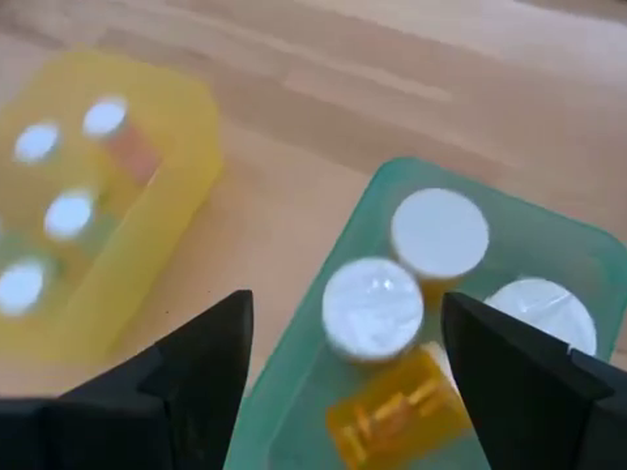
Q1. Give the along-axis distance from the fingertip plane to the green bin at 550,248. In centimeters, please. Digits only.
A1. 14.8

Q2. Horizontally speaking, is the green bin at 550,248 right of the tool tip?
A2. Yes.

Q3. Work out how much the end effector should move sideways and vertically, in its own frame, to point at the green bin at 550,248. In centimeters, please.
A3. right: 13.8 and down: 4.4

